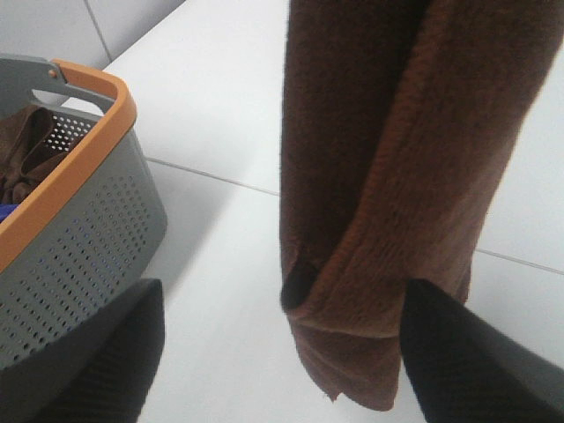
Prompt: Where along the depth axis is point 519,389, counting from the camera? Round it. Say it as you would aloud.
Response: Seven centimetres

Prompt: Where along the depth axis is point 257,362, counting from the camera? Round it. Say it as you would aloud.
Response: Forty-one centimetres

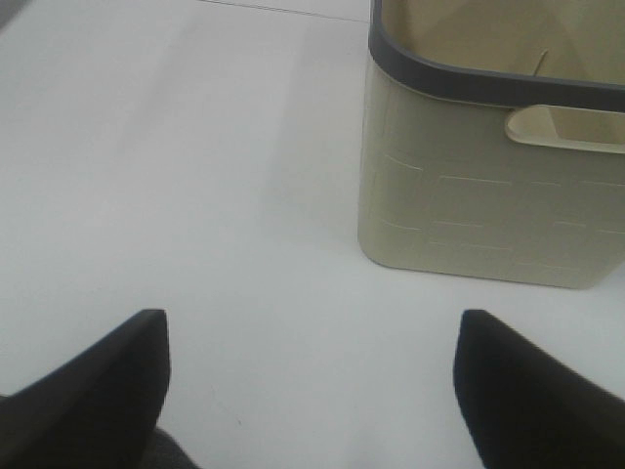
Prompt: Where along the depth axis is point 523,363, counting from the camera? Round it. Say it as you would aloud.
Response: Nine centimetres

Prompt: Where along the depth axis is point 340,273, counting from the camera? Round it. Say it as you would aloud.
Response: Forty-two centimetres

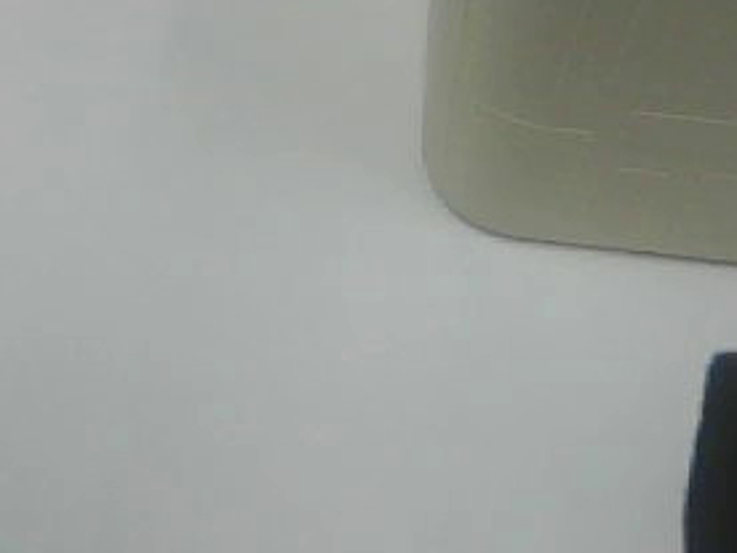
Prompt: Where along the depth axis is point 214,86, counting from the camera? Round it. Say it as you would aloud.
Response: Forty-six centimetres

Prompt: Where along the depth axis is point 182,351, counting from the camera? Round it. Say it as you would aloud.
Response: Forty centimetres

